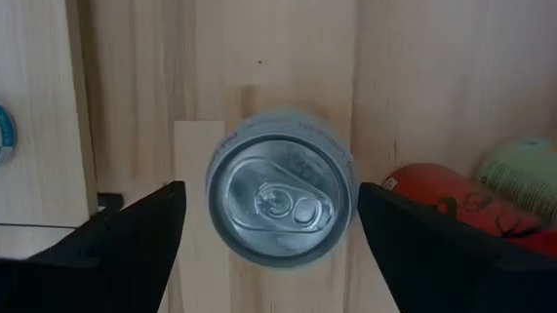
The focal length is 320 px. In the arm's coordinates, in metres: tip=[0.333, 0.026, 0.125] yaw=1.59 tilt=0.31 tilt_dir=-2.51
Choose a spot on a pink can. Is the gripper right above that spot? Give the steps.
Pink can: pixel (281, 188)
Going straight down, the gripper lands at: (278, 191)
Offset right in the image ≈ 0.001 m
Offset up in the image ≈ 0.001 m
Image right, in the arm's axes = (cos(yaw), sin(yaw)) = (cos(1.59), sin(1.59)) = (-0.019, 1.000)
Image up, in the arm's axes = (-sin(yaw), cos(yaw)) = (-1.000, -0.019)
Move = offset right × image right + offset up × image up = 0.001 × (-0.019, 1.000) + 0.001 × (-1.000, -0.019) = (-0.001, 0.001) m
Target = tip + move = (0.333, 0.026) + (-0.001, 0.001) = (0.332, 0.027) m
Length of the move = √((-0.001)² + 0.001²) = 0.001 m
Lined up (within 0.02 m)? 0.001 < 0.02, so yes
